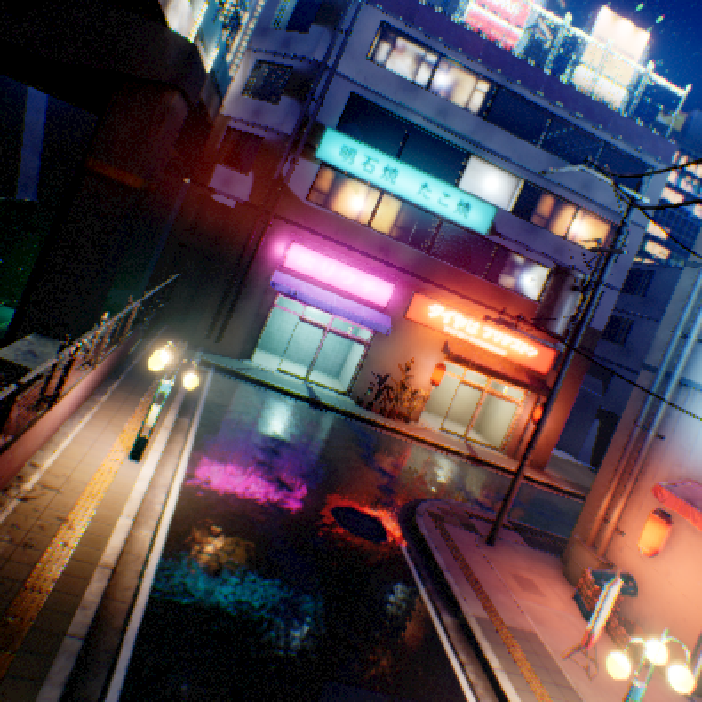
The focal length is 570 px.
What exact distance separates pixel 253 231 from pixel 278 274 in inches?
76.7

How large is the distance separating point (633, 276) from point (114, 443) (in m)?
31.1

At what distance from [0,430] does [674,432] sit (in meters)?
13.5

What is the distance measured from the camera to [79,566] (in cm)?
843

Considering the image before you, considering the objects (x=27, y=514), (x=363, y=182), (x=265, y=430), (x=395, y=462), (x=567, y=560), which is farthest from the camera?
(x=363, y=182)

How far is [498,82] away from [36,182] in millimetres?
38550

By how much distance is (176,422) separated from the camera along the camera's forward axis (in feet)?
49.2

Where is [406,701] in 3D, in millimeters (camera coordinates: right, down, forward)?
(816, 4892, 8856)

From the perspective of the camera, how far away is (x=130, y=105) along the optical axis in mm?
15907

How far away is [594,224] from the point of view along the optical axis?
24.5 m

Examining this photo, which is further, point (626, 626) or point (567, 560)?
point (567, 560)

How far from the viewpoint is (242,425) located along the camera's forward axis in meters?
16.7

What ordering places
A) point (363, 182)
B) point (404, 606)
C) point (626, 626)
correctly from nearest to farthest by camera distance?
point (404, 606), point (626, 626), point (363, 182)

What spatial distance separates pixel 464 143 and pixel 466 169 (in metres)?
1.24

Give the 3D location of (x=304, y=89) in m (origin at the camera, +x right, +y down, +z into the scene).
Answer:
(-1.78, -10.07, 20.73)

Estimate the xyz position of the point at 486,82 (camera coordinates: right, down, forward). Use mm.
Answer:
(5661, -11304, 22255)

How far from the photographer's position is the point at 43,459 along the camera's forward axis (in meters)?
10.5

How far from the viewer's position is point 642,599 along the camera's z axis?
13170 millimetres

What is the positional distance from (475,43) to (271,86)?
8.53 meters

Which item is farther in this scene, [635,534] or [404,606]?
[635,534]

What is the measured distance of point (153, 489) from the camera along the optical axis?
1148cm

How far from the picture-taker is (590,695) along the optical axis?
1048 cm

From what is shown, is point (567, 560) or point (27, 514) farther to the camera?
point (567, 560)
